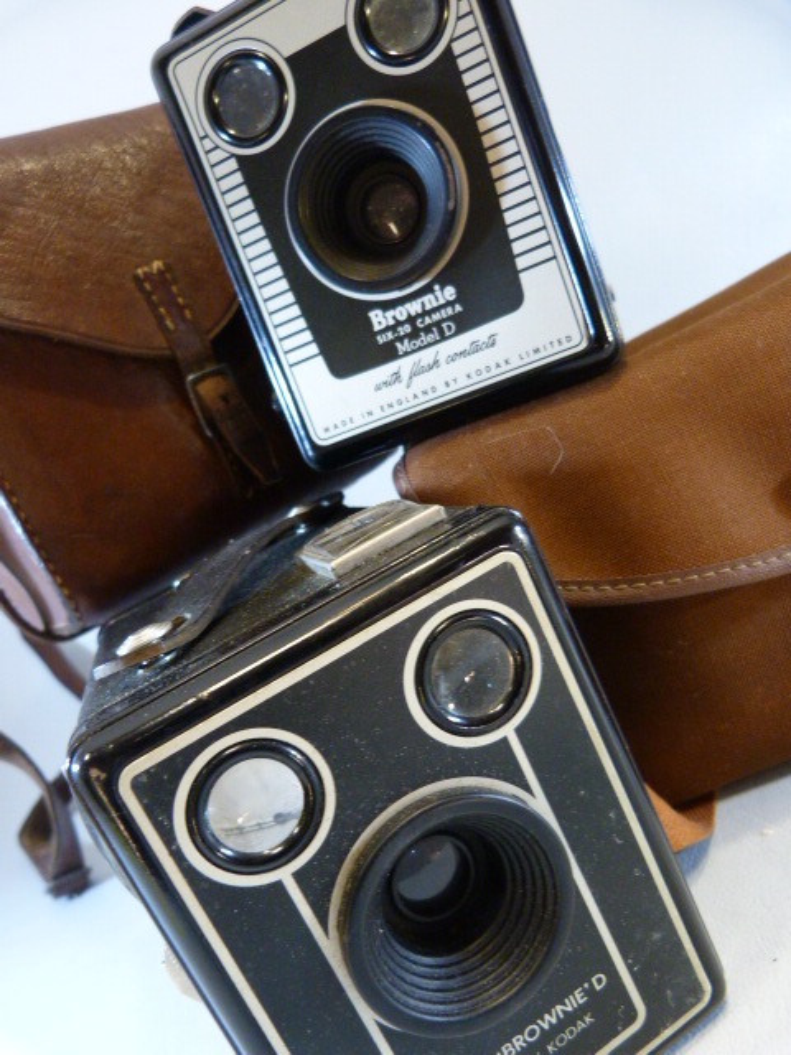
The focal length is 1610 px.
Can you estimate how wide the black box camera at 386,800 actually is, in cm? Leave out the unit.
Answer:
8.7
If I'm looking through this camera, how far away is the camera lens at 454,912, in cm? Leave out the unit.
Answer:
27.9
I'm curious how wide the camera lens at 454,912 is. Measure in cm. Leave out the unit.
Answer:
4.2
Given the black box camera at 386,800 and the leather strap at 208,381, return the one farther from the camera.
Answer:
leather strap
